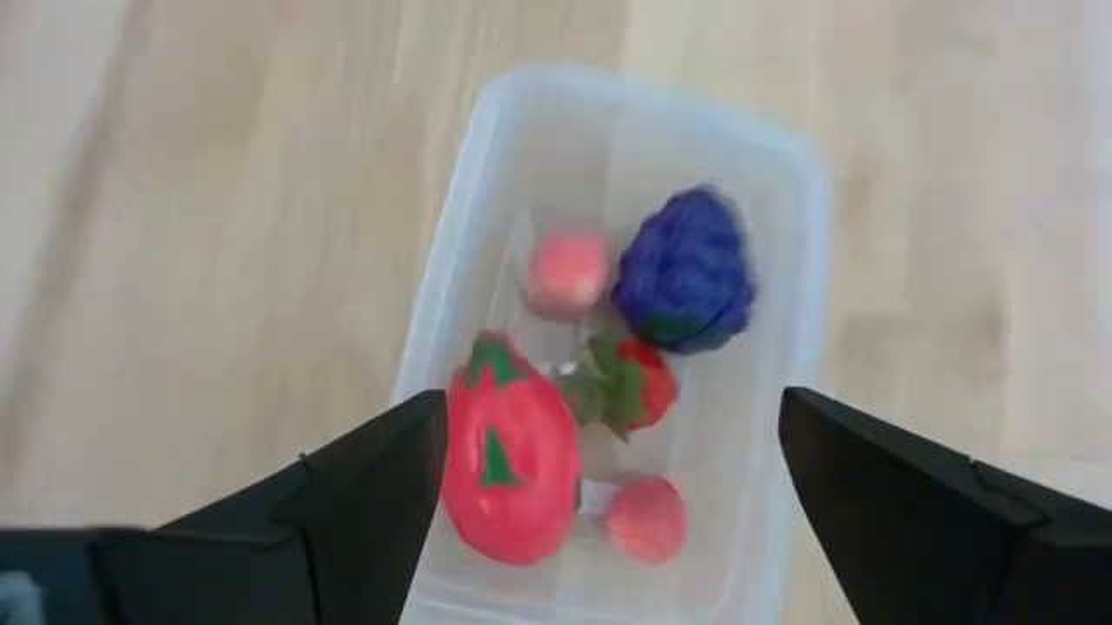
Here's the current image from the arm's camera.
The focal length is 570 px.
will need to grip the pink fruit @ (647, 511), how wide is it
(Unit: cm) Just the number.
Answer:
2.8
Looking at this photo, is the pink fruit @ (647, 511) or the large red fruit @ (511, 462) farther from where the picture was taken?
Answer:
pink fruit
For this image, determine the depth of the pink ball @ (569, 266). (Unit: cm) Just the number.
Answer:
19.5
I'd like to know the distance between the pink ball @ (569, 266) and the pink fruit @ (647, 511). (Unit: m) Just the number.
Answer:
0.088
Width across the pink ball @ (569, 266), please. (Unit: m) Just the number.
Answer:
0.028
